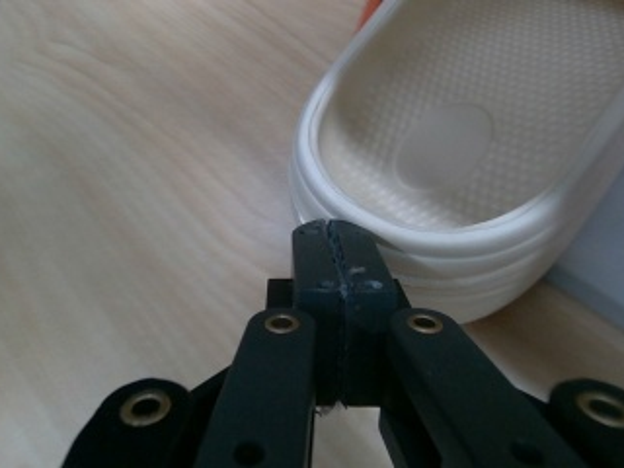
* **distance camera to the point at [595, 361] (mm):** 137
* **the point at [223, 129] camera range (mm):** 209
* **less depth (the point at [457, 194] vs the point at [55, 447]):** point at [457, 194]
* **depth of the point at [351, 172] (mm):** 138
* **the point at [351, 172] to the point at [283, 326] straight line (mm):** 77
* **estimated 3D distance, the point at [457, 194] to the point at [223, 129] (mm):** 127
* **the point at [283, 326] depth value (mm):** 73
